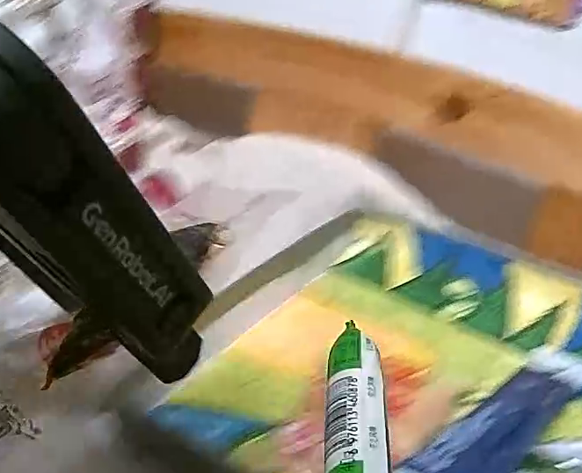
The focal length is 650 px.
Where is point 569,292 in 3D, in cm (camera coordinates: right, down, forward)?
(18.5, 3.2, 41.2)

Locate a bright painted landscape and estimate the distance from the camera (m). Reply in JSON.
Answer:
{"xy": [306, 339], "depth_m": 0.401}

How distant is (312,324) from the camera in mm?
414

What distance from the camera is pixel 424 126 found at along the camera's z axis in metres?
0.478

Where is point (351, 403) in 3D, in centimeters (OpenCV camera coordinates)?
(1.5, 4.2, 16.3)

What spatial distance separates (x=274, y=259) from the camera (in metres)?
0.426

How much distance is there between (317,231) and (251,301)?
0.080 meters

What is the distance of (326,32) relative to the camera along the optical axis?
595mm

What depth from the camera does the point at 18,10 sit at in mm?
478

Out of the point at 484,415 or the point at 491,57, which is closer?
the point at 484,415

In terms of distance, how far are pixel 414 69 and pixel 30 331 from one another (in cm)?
32.1

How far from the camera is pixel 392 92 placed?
0.491 metres

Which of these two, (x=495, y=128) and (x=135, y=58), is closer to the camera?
(x=495, y=128)

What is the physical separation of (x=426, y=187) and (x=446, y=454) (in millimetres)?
250

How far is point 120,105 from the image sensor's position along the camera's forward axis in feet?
1.797

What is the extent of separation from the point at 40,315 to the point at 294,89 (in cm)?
29.0

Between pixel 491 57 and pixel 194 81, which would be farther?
pixel 194 81

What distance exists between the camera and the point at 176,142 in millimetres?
515

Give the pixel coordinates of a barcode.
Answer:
[337,422]
